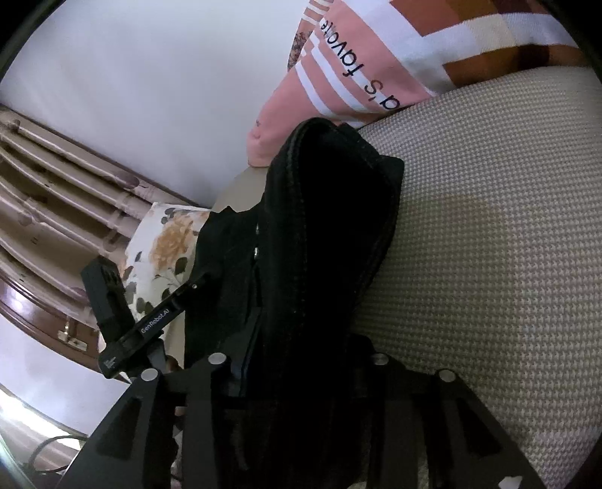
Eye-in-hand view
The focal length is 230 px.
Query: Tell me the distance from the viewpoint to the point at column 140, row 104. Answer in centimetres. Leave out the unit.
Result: 42.3
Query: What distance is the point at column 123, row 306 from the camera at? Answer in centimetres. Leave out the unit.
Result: 18.5
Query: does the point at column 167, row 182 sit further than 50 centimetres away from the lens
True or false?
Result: true
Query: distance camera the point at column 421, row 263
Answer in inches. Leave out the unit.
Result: 3.9
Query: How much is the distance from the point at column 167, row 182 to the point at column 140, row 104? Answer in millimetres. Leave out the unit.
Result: 473
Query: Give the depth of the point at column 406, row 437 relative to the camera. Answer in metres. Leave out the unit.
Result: 0.043
